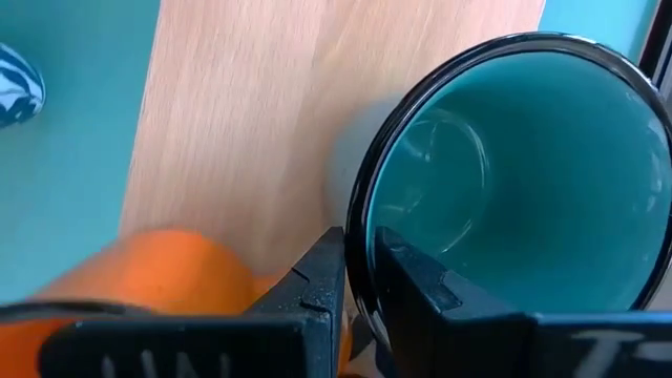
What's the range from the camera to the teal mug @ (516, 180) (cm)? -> 15.6 centimeters.
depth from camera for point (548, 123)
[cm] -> 13.2 centimeters.
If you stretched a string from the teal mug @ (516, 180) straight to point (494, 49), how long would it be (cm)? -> 8.1 centimeters.
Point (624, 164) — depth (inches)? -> 4.7 inches.
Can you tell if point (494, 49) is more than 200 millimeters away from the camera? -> No.
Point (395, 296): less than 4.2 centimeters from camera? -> No.
